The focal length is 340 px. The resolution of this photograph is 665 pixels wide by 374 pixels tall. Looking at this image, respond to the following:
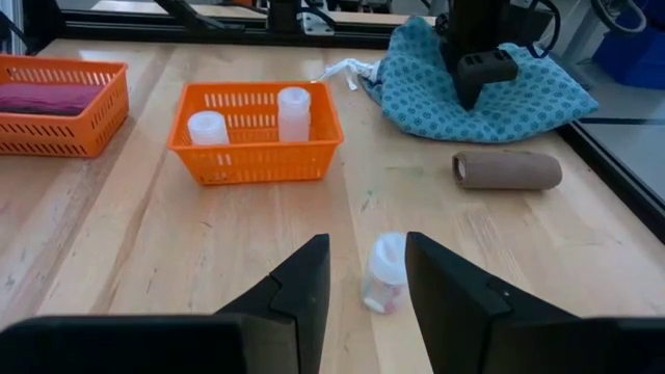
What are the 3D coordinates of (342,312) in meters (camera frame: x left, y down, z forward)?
(-0.007, 0.089, 0.247)

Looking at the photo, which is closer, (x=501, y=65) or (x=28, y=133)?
(x=28, y=133)

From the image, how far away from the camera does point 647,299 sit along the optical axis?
273 millimetres

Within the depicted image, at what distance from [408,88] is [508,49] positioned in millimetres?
188

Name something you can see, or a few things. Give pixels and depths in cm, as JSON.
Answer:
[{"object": "blue cloth bag", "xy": [482, 101], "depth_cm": 42.2}, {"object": "tiny white vial", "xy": [384, 272], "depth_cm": 21.6}, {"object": "brown cylinder", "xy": [507, 169], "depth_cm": 33.6}]

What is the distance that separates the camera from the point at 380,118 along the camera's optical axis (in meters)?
0.430

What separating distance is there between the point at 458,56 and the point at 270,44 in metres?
0.311

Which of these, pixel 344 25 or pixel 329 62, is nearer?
pixel 329 62

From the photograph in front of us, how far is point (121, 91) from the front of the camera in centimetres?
36.4

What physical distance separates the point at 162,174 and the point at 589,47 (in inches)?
136.41

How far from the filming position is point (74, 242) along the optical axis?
270 millimetres

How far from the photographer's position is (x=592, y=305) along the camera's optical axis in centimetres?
26.5

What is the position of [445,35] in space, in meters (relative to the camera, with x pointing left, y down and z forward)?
(-0.137, -0.190, 0.411)

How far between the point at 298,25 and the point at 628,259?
1.755ft

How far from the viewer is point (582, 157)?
1.324 feet

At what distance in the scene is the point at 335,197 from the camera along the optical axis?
32.8cm

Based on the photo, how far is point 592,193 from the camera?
360 mm

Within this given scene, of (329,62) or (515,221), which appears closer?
(515,221)
